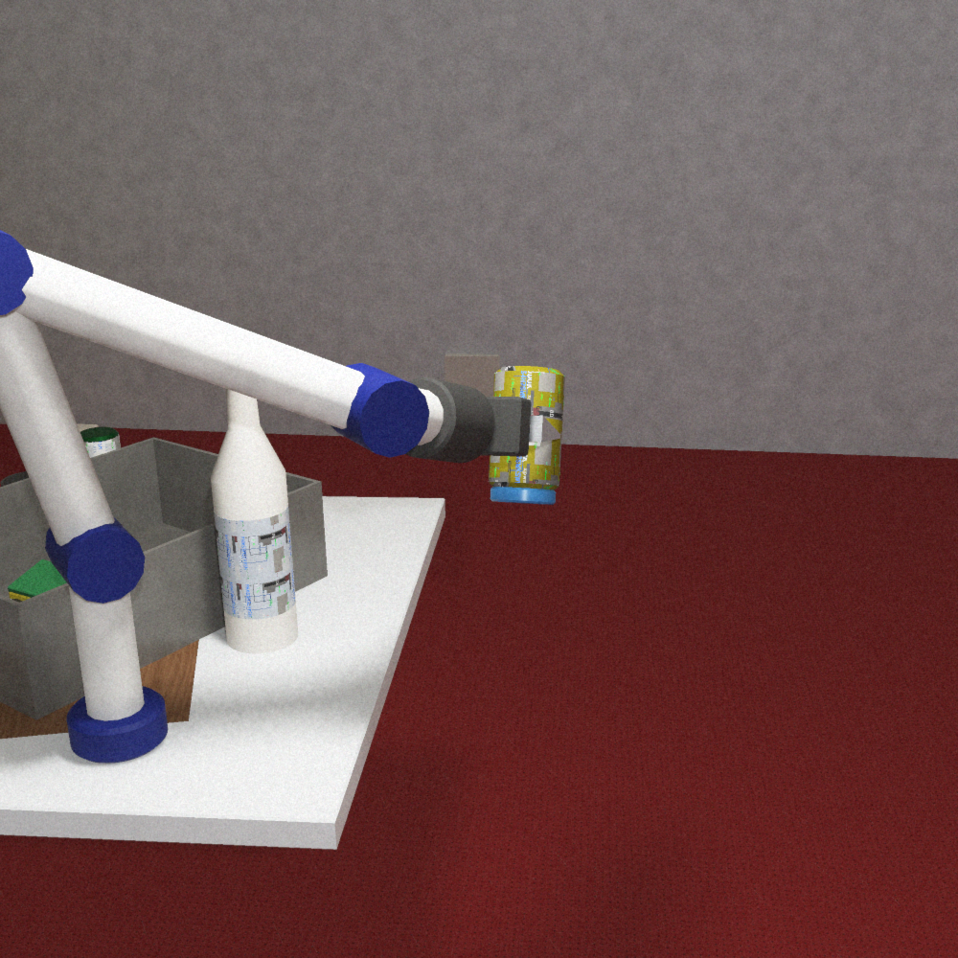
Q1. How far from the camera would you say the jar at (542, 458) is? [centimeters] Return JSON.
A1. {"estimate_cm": 126}

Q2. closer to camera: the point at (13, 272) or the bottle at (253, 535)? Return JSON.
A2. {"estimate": "point at (13, 272)"}

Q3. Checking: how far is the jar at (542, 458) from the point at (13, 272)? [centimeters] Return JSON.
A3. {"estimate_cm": 55}

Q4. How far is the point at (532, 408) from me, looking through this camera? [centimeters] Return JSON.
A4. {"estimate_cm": 126}

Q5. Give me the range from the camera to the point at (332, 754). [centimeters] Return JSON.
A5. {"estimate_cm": 111}

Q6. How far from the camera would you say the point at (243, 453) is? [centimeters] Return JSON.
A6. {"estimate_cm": 123}

